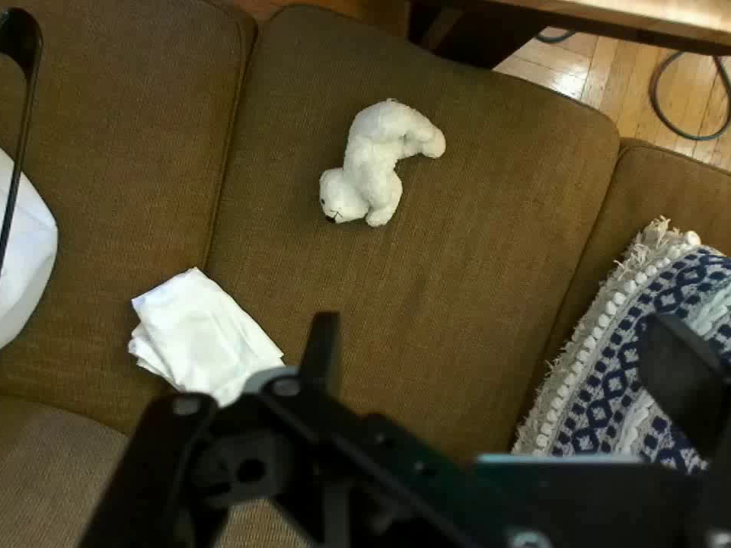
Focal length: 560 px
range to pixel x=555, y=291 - 83 cm.
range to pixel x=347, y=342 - 81 cm.
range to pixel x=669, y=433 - 61 cm.
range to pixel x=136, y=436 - 10 cm.
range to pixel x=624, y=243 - 83 cm.
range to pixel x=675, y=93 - 125 cm.
